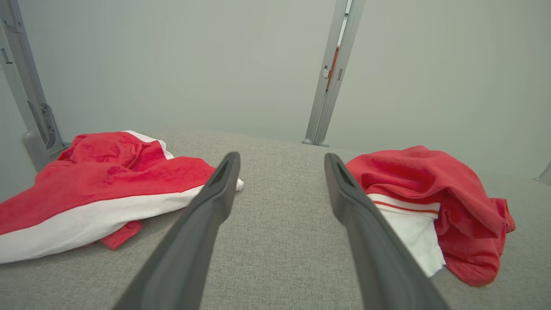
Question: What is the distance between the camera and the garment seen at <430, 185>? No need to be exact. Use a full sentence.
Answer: The image puts the garment seen at <430, 185> at a depth of 212 millimetres.

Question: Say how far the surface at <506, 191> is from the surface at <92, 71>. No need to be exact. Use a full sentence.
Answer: The direct distance between the surface at <506, 191> and the surface at <92, 71> works out to 1179 millimetres.

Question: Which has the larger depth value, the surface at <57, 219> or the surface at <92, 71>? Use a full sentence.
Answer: Of the two, the surface at <57, 219> and the surface at <92, 71>, the farther is the surface at <92, 71>.

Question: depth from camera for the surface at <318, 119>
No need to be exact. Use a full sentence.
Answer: The distance from the camera to the surface at <318, 119> is 745 millimetres.

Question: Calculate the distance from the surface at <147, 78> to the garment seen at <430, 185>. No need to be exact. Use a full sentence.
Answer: distance from the surface at <147, 78> to the garment seen at <430, 185> is roughly 805 millimetres

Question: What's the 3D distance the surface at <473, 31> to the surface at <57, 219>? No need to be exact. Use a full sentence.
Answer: The distance of the surface at <473, 31> from the surface at <57, 219> is about 978 millimetres.

